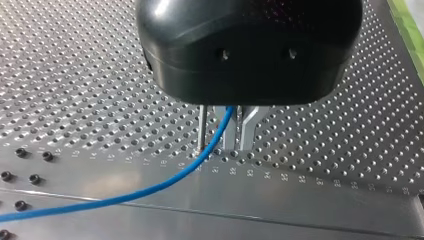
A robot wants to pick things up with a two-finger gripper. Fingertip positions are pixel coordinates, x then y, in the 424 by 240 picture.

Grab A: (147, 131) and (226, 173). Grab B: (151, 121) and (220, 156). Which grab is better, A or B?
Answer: A

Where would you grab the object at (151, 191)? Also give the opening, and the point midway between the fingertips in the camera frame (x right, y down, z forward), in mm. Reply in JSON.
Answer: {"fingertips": [[140, 148], [222, 158]], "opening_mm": 77, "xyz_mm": [-32, 22, 284]}

